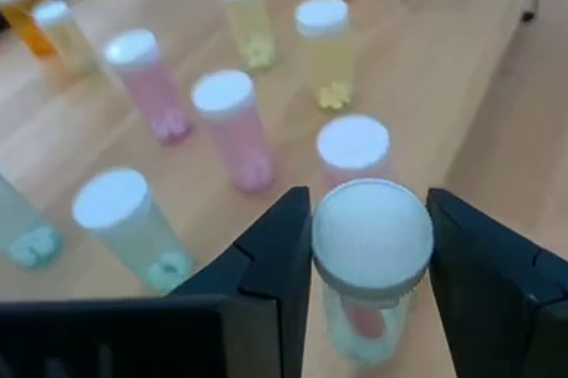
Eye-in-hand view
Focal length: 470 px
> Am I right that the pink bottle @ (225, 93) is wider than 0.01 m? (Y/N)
Y
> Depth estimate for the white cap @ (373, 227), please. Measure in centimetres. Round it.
Approx. 10 cm
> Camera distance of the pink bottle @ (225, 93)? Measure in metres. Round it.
Approx. 0.20 m
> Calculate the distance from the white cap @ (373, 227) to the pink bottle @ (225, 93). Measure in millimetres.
Approx. 119 mm
